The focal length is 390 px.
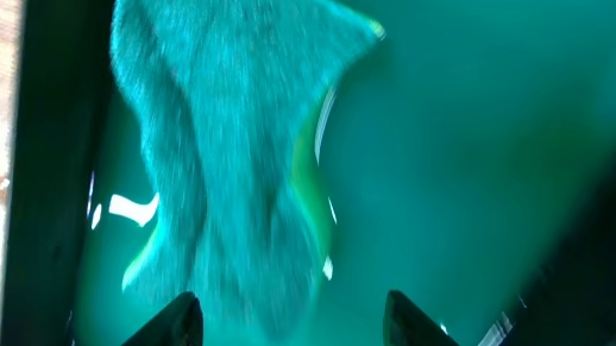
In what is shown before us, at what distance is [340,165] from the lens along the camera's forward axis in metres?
0.141

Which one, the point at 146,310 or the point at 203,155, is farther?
the point at 146,310

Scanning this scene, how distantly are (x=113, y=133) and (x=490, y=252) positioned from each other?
0.491 ft

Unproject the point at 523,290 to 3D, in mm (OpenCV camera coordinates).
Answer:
(84, 46, 153)

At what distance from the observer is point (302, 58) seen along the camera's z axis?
0.101 m

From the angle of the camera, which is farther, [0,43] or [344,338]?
[344,338]

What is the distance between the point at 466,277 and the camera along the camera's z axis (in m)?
0.155

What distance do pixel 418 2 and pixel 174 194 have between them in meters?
0.096

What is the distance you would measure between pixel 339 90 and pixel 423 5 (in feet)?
0.121

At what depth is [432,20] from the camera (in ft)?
0.406

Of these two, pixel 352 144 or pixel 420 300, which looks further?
pixel 420 300

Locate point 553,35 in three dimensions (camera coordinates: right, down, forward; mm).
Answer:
(77, -43, 124)

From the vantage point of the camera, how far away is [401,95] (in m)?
0.132

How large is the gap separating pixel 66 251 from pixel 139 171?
0.044 m

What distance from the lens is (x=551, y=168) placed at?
0.454 feet

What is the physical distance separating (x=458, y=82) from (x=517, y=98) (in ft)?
0.068

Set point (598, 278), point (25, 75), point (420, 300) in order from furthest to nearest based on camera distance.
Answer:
1. point (420, 300)
2. point (598, 278)
3. point (25, 75)

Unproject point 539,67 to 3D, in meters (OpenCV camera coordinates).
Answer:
(0.075, -0.034, 0.127)

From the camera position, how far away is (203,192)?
0.377 ft

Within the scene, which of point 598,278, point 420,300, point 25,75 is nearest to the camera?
point 25,75

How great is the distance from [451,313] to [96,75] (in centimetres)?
16.2

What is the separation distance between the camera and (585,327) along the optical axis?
130 millimetres

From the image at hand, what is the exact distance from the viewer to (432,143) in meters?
0.137
